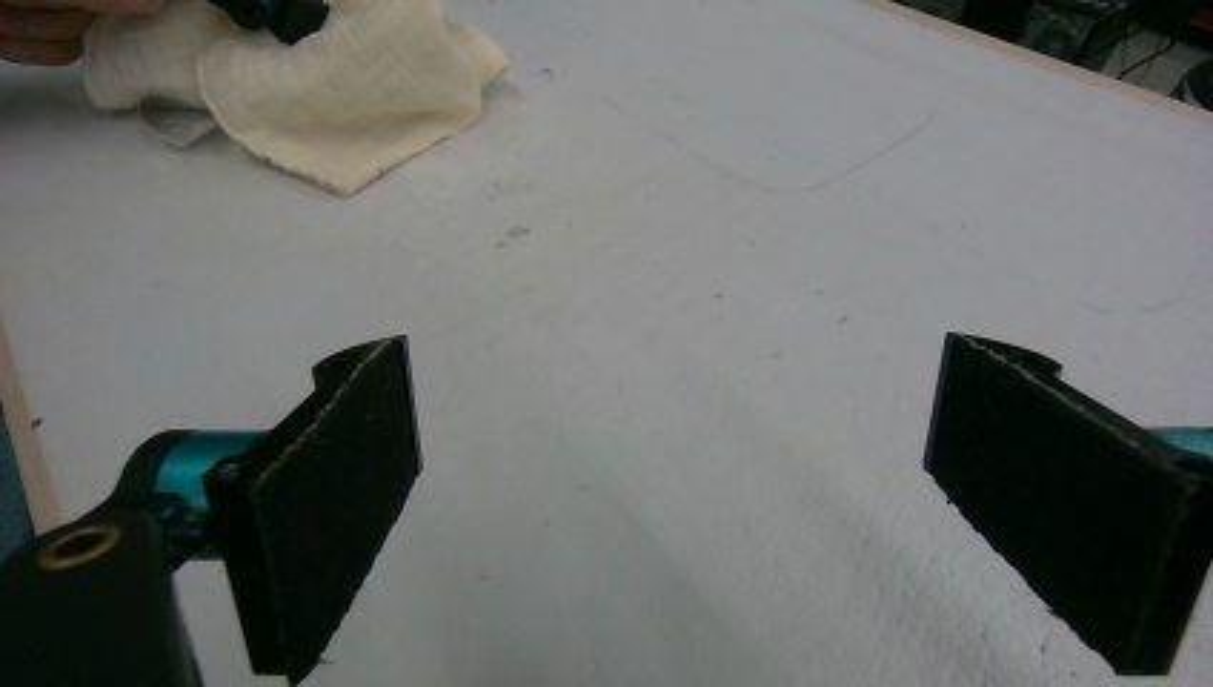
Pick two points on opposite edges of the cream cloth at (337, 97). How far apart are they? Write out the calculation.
Physical span: about 18.1 cm
Endpoints: (92, 97), (479, 97)
Span in the image = 479 - 92 = 387 px
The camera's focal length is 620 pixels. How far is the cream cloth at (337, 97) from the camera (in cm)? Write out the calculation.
Depth = focal length * physical span / span in the image = 620 * 18.1 / 387 = 29.0 cm
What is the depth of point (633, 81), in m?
0.341
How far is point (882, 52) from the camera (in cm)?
37.6
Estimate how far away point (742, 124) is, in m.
0.312
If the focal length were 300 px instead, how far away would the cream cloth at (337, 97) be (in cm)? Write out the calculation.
Depth = focal length * physical span / span in the image = 300 * 18.1 / 387 = 14.0 cm
